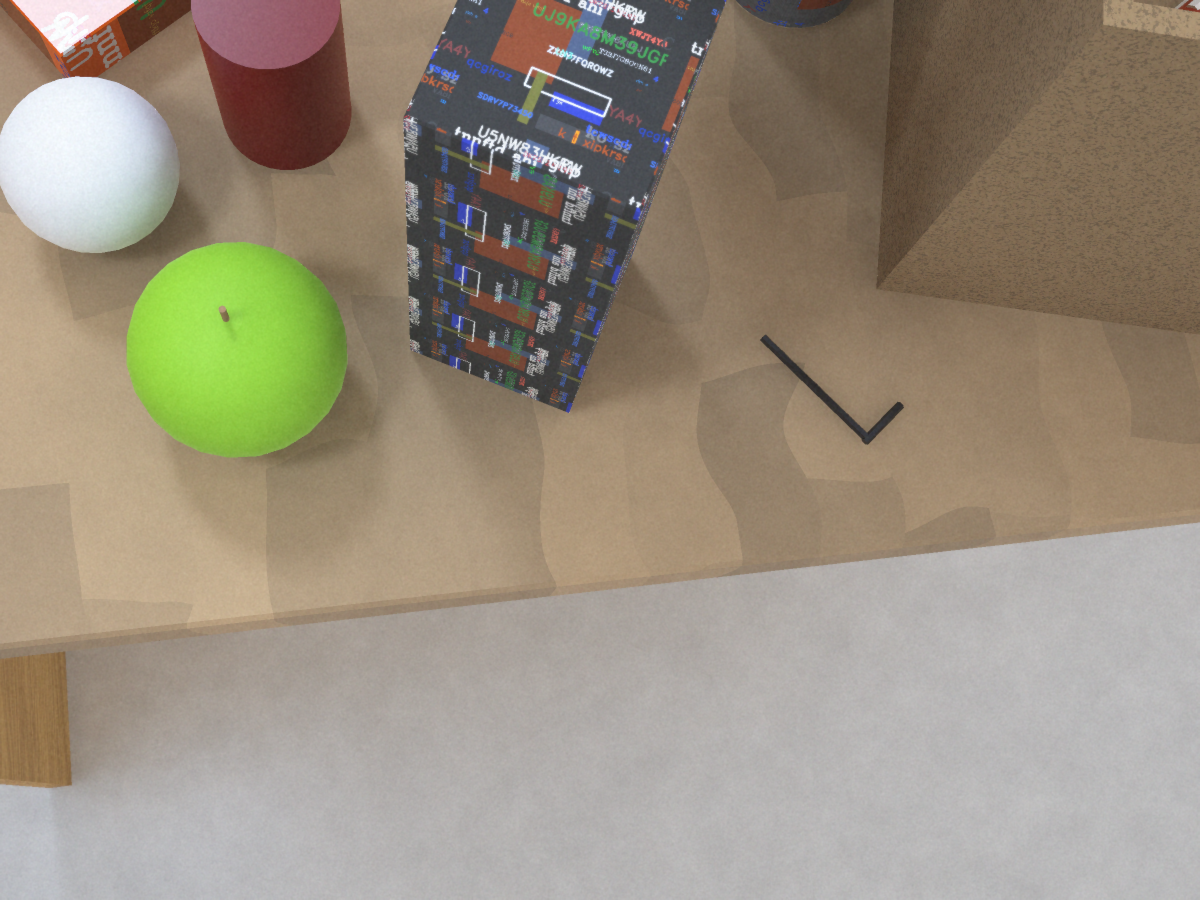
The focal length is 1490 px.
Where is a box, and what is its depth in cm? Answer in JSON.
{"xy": [539, 176], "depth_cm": 40.7}
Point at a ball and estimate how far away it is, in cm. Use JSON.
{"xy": [88, 164], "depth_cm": 54.2}
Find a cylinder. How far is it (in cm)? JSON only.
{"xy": [278, 76], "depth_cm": 54.1}
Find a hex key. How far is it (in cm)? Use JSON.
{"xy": [829, 400], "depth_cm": 61.8}
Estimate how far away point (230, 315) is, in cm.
52.4
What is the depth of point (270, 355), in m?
0.526
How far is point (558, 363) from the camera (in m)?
0.551
